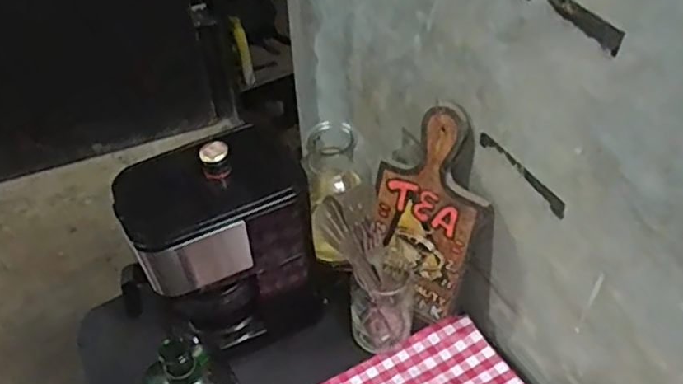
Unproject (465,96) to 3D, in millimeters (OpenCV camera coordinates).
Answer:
(133, -104, 704)

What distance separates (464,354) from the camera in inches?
31.80

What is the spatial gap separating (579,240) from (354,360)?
1.097ft

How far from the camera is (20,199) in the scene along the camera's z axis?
6.815 ft

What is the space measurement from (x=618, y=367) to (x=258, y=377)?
41.4 cm

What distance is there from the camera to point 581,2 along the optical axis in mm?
504

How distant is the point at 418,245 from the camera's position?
0.80 m

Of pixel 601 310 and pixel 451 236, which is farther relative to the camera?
pixel 451 236

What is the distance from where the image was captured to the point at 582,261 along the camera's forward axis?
62.6 cm

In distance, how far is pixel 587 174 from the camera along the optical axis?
572 mm

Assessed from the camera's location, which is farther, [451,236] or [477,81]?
[451,236]

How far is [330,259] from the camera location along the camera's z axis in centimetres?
93.1

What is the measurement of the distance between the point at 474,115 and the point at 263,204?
0.819 feet

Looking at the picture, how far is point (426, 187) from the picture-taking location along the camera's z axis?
76.3 cm

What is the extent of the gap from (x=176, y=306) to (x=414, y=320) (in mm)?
306

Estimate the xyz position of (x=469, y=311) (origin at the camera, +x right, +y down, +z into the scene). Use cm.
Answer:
(15.7, 14.9, 79.7)

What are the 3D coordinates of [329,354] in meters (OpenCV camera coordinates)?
(-0.016, 0.212, 0.818)

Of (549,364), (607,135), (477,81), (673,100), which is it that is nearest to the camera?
(673,100)

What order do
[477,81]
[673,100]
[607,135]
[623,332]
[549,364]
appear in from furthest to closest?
[549,364] > [477,81] > [623,332] > [607,135] > [673,100]

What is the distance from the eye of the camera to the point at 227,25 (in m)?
2.75

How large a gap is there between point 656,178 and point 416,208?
315 millimetres

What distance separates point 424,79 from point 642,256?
32.0 cm

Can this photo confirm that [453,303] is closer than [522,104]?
No
